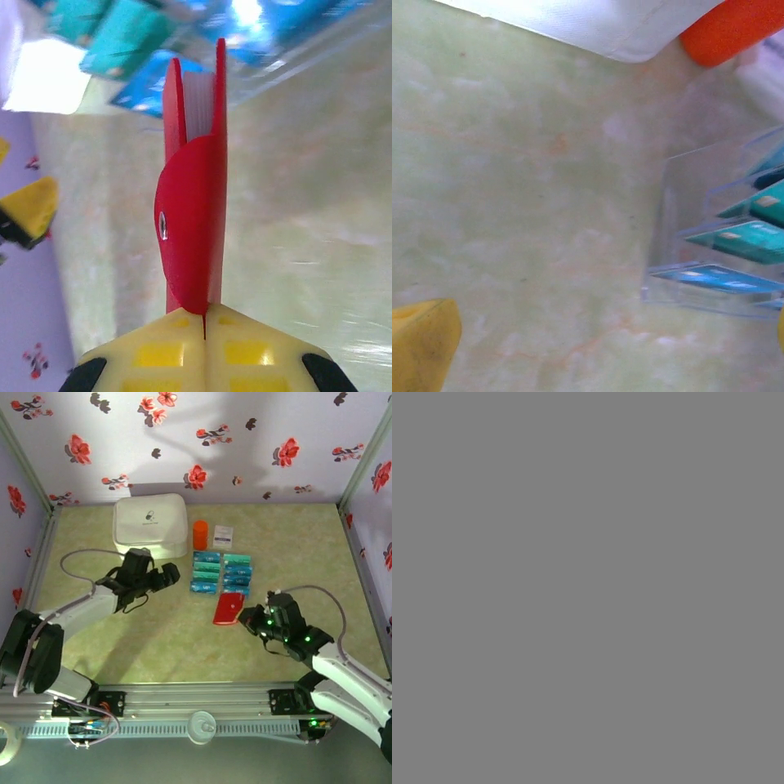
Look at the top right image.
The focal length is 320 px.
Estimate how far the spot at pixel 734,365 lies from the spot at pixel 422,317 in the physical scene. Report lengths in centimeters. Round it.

25 centimeters

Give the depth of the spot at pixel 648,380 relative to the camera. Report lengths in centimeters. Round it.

21 centimeters

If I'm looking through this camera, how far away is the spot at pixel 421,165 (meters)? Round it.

0.16 meters

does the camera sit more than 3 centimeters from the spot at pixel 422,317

yes

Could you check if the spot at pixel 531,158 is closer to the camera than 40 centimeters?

yes

